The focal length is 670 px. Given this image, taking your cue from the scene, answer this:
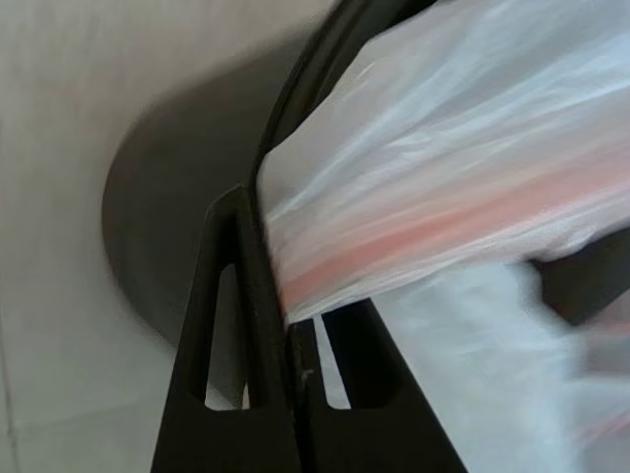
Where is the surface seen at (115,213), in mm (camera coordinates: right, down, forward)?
(-129, -15, 417)

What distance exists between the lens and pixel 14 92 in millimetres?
375

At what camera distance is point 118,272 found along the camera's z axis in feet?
1.385

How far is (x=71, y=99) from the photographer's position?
394mm

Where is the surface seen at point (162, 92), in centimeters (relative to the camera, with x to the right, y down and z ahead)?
(-10.0, -9.4, 42.6)

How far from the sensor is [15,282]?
38.6cm

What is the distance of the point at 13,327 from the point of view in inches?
15.28

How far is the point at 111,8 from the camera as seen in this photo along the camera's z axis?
0.402 m

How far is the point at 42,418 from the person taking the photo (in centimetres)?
40.2

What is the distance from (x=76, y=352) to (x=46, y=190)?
10.6 cm

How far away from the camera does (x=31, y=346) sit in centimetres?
39.5

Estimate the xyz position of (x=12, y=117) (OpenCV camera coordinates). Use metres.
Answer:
(-0.181, -0.071, 0.376)

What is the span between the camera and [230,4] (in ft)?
1.458
